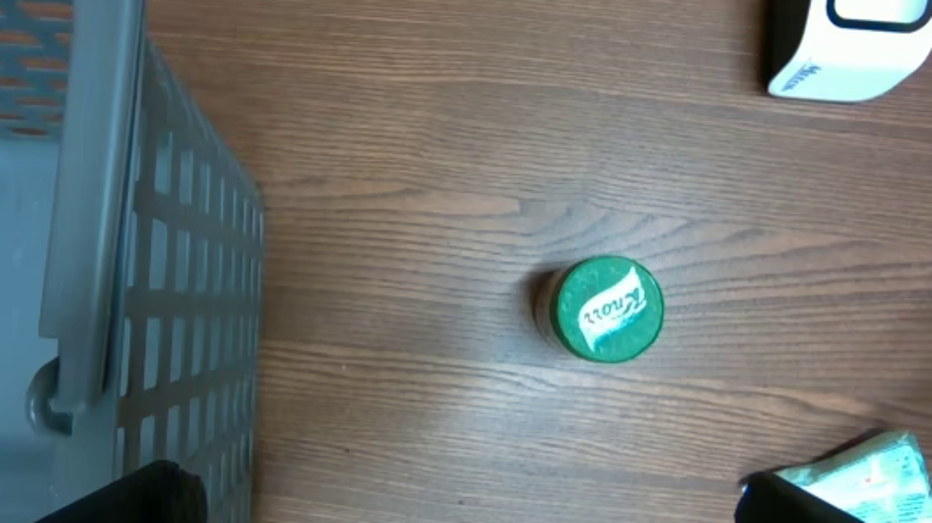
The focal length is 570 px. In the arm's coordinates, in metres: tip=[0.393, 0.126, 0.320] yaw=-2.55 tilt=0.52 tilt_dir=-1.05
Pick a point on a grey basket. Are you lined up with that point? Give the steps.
Grey basket: pixel (81, 207)
Going straight down, the gripper lands at: (442, 367)
Gap right in the image ≈ -0.097 m
Gap up in the image ≈ 0.058 m
Image right, in the arm's axes = (cos(yaw), sin(yaw)) = (cos(-2.55), sin(-2.55)) = (-0.830, -0.558)
Image up, in the arm's axes = (-sin(yaw), cos(yaw)) = (0.558, -0.830)
Move = gap right * image right + gap up * image up = -0.097 * (-0.830, -0.558) + 0.058 * (0.558, -0.830) = (0.113, 0.006) m
New position = tip + move = (0.393, 0.126) + (0.113, 0.006) = (0.506, 0.132) m
Length of the move = sqrt(0.113^2 + 0.006^2) = 0.113 m
Lined up (within 0.02 m)? 0.113 >= 0.02, so no
